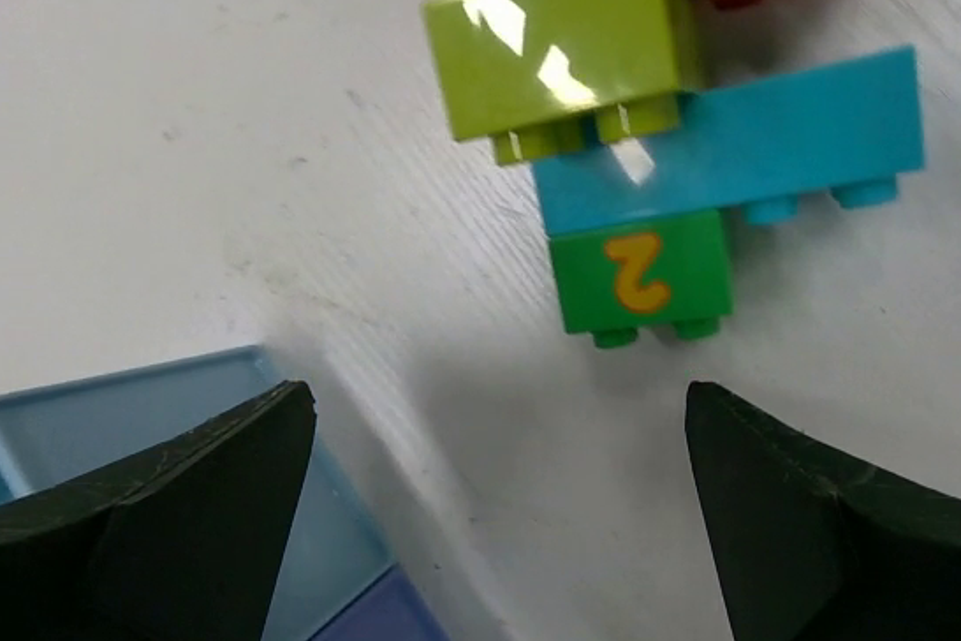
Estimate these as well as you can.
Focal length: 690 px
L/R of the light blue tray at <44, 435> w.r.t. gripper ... Left.
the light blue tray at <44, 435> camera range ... 0.14 meters.
